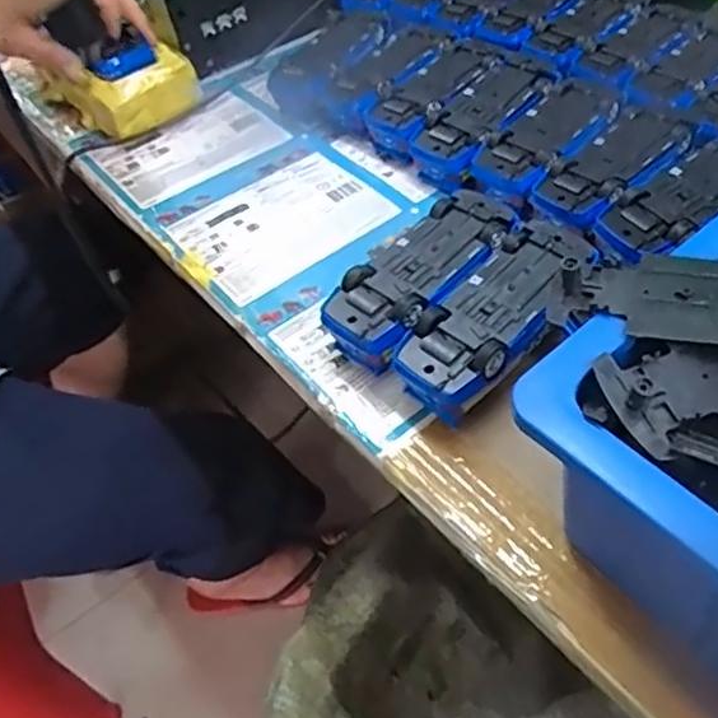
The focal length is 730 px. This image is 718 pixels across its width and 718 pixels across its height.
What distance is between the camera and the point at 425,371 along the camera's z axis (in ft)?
1.232

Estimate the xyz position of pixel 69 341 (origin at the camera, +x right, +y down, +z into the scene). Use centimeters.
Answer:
(-35.7, -2.4, 96.7)

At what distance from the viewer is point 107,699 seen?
1.067 m

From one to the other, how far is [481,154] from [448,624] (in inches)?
14.92

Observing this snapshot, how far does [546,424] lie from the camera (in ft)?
0.839

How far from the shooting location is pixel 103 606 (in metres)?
1.154

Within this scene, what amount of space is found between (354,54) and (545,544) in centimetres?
44.0

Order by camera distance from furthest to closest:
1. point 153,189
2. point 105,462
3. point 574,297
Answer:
point 105,462 > point 153,189 > point 574,297

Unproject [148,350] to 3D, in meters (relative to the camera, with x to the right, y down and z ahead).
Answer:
(-0.320, -0.015, 1.182)

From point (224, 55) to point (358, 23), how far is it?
12.9 centimetres

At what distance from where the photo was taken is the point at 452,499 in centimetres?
36.4

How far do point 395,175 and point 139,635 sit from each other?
0.859 meters

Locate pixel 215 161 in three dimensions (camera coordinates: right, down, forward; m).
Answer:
(-0.112, -0.159, 0.595)

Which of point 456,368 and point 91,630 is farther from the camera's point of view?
point 91,630

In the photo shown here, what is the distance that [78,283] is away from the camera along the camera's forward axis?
89.3 centimetres

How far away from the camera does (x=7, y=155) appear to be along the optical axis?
141.5 cm

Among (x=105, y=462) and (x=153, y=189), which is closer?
(x=153, y=189)

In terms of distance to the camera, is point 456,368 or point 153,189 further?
point 153,189

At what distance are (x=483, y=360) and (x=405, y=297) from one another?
0.065 m

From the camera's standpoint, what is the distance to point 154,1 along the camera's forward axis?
64.4 centimetres

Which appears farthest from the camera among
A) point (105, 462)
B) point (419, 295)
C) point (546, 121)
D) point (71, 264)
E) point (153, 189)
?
point (71, 264)

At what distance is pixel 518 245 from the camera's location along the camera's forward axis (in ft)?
1.350

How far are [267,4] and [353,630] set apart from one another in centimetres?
56.2
